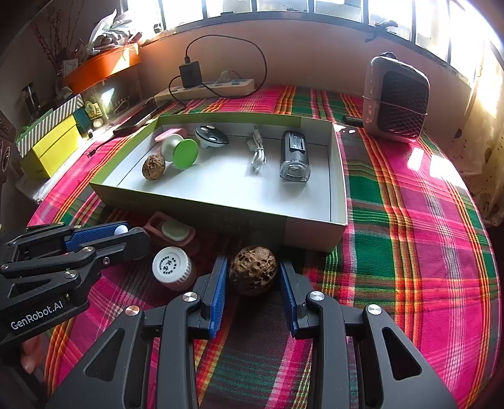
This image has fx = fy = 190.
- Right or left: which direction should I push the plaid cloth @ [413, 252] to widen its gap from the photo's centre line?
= right
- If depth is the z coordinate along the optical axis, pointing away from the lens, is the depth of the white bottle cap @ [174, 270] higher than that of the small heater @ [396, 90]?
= no
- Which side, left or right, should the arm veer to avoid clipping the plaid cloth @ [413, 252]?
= left
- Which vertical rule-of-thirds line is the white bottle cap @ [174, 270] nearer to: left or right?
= left
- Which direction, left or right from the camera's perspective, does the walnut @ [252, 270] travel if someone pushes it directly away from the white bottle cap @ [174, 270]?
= right
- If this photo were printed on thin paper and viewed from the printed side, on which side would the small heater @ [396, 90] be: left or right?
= right
